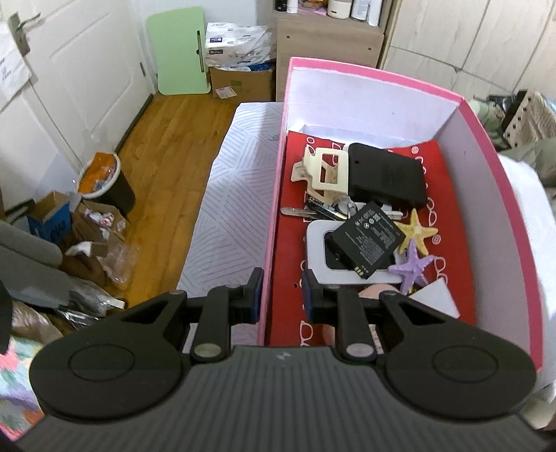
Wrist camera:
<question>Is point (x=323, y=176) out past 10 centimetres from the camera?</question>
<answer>Yes</answer>
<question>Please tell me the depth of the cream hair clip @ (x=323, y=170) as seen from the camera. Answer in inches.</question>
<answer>10.2 inches or so.</answer>
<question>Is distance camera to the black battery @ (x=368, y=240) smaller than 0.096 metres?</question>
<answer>No</answer>
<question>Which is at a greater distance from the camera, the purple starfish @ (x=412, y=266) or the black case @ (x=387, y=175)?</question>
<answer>The black case, by depth.</answer>
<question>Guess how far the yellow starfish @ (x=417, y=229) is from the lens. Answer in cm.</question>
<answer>It's roughly 23.0 centimetres from the lens.</answer>
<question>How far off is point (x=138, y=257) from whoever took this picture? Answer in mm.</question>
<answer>The depth is 889 millimetres.</answer>
